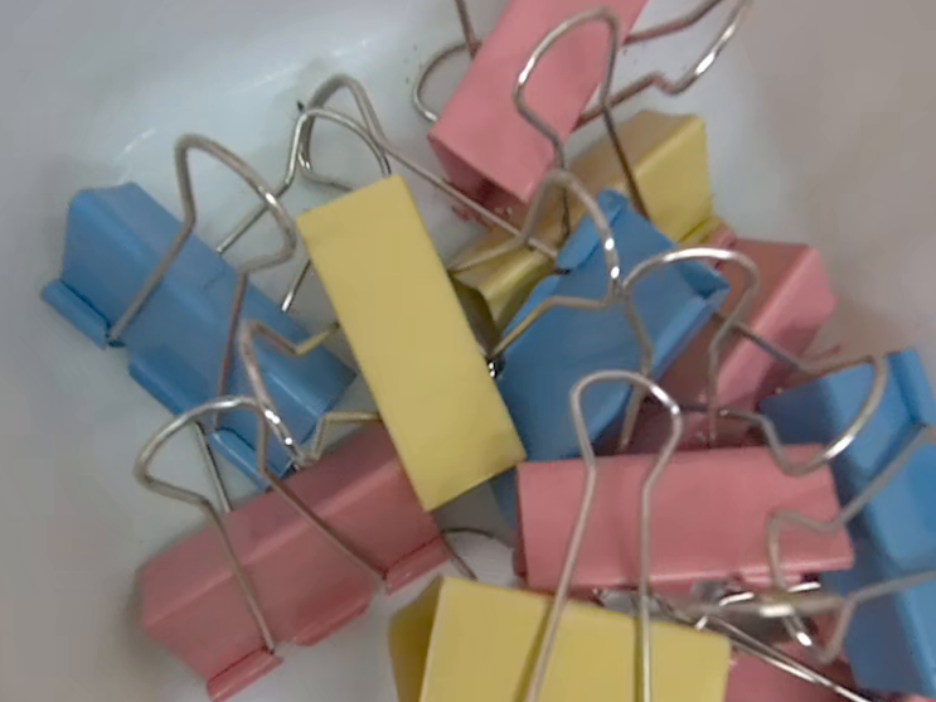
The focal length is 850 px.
**Edge to edge, how wide is the yellow clip at (x=376, y=258)? (in mm) Reply in plain English.**
The yellow clip at (x=376, y=258) is roughly 18 millimeters across.

**how long is the yellow clip at (x=376, y=258) actually, not in the image
(in mm) Reply in plain English.**
At its longest, the yellow clip at (x=376, y=258) measures roughly 49 millimeters.

**how far away is the yellow clip at (x=376, y=258) from the camera in this shot
(in mm) Reply in plain English.**
The yellow clip at (x=376, y=258) appears at a camera distance of 137 millimeters.

